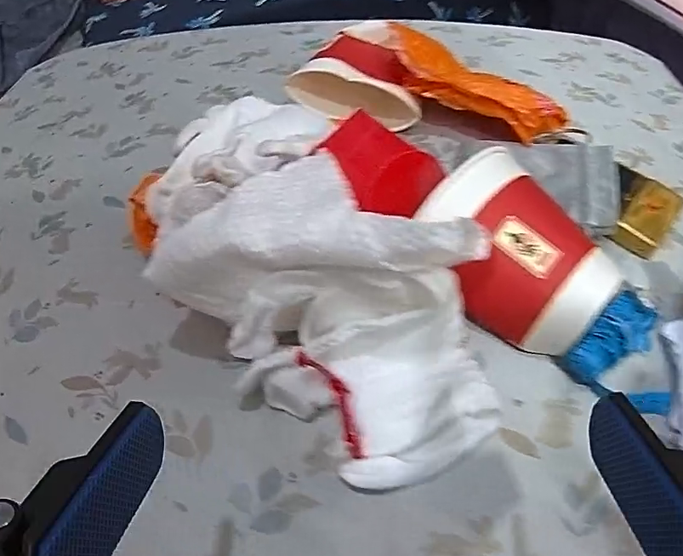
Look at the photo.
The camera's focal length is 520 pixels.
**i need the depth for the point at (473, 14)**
Approx. 71.0 centimetres.

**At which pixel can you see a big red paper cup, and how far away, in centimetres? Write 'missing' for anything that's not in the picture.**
(528, 260), 20.4 centimetres

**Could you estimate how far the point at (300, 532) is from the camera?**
Approx. 17.5 centimetres.

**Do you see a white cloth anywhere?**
Yes.

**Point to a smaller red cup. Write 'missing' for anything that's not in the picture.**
(358, 81)

